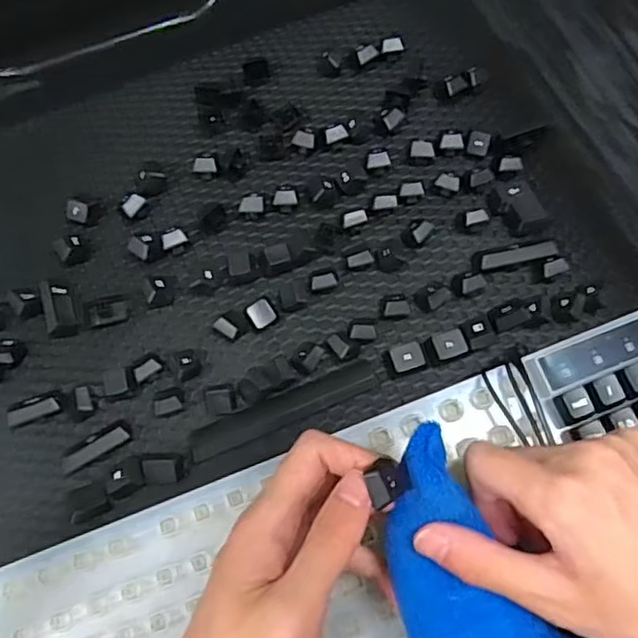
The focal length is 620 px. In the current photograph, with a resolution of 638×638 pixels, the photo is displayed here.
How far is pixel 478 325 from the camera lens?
0.37m

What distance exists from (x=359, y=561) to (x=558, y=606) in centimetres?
9.3

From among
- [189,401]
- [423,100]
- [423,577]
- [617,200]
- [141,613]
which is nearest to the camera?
[423,577]

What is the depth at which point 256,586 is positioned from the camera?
23.6 cm

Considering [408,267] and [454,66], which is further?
[454,66]

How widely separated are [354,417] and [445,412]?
54 millimetres

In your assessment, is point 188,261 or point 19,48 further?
point 19,48

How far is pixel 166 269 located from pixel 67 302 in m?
0.06

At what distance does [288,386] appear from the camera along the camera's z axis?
0.37 m

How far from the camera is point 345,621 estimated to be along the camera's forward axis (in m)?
0.32

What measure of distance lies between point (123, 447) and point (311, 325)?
0.438 feet

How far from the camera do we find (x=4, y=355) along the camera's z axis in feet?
1.21

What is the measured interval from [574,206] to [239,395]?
0.82 metres

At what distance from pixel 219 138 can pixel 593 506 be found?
32.7 cm

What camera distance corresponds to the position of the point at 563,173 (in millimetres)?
1008

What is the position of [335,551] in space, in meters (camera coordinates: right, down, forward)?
(0.006, 0.091, 0.243)

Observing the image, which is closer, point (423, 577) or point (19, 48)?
point (423, 577)

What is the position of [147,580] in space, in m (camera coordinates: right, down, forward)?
(-0.089, 0.136, 0.324)

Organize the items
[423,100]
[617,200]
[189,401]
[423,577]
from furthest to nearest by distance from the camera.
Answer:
[617,200]
[423,100]
[189,401]
[423,577]

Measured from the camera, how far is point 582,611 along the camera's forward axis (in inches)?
9.77

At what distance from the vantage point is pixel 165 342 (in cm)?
38.4

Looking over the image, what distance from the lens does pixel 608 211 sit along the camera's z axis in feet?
3.17

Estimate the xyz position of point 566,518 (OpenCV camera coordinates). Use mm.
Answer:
(98, 79, 247)
